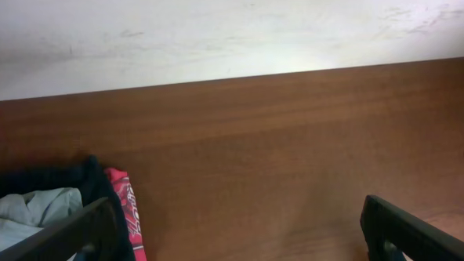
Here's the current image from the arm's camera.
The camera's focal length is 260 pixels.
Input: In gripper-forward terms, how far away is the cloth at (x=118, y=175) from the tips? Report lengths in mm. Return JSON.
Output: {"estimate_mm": 305}
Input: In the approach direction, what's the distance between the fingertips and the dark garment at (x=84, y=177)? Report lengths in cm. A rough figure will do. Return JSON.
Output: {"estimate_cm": 28}
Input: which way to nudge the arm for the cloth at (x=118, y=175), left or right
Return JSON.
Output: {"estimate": "left"}
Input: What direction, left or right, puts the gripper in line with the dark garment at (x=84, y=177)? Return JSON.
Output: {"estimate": "left"}
